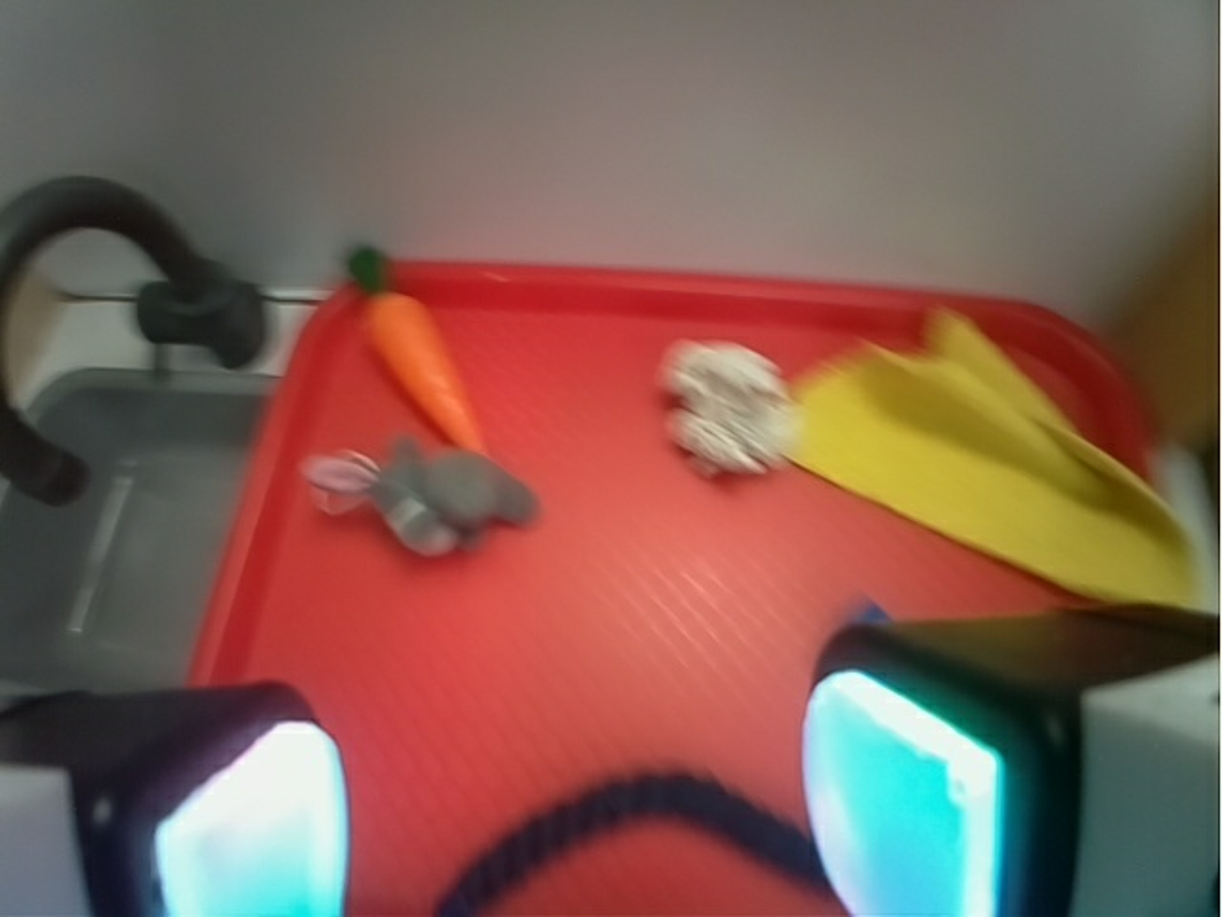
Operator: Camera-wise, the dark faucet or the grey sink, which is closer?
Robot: the dark faucet
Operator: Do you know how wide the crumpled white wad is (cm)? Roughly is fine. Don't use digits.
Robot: five centimetres
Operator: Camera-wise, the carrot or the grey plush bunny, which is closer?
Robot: the grey plush bunny
